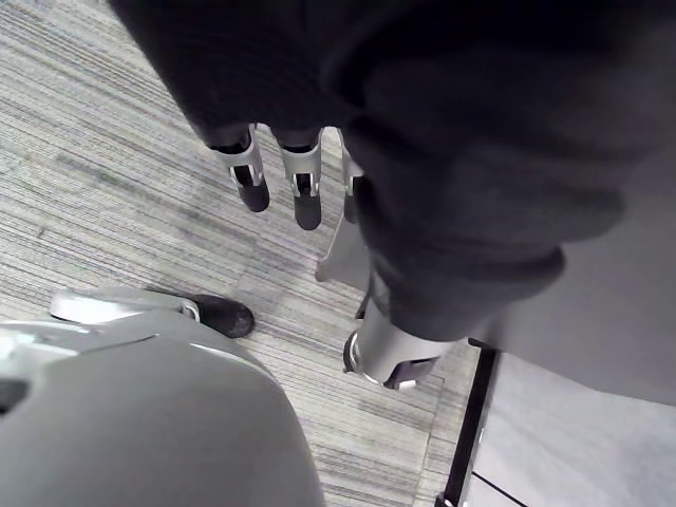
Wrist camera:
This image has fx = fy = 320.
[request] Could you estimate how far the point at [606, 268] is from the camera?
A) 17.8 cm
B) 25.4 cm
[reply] A
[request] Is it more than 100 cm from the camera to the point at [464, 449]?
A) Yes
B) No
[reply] B
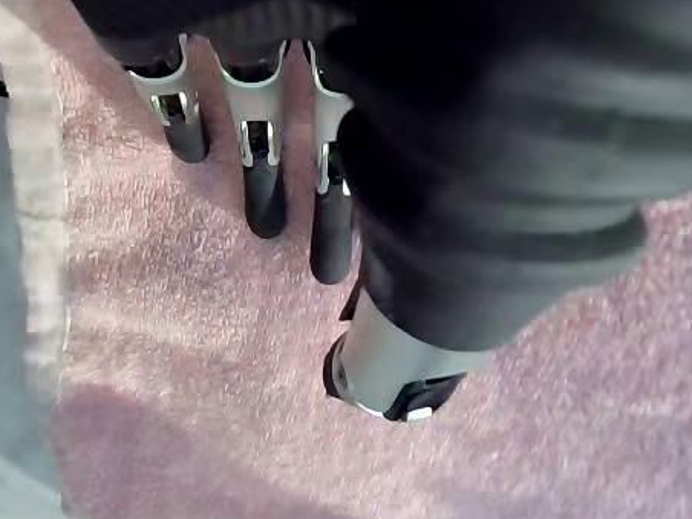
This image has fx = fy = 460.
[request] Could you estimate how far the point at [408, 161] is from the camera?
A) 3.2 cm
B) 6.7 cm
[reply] B
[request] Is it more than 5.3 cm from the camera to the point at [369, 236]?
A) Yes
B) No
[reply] A
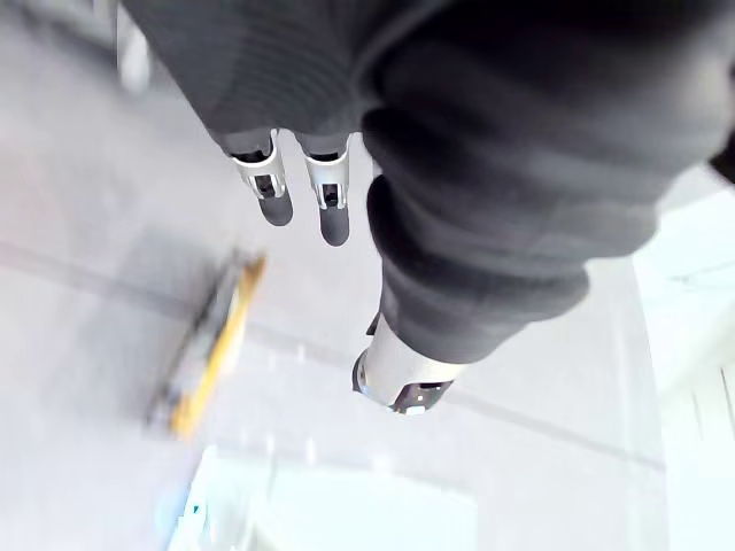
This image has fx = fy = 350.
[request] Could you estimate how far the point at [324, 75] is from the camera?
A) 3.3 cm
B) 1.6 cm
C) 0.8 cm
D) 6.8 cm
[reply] D
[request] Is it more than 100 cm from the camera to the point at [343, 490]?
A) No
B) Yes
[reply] A
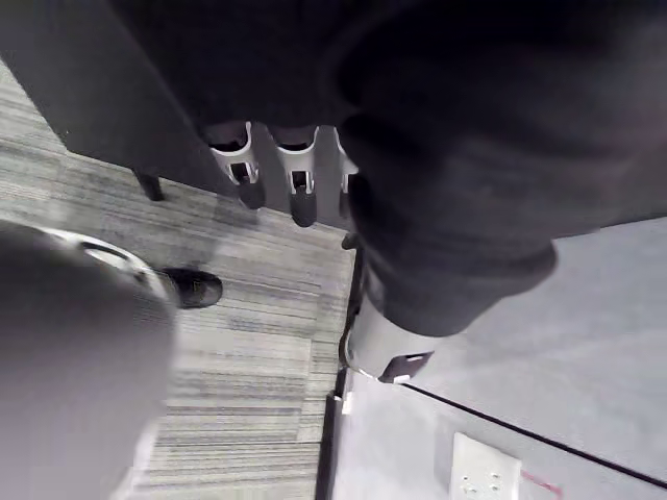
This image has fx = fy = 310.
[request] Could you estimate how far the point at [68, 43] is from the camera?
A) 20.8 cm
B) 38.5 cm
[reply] A
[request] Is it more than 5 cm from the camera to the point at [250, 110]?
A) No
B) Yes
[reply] B
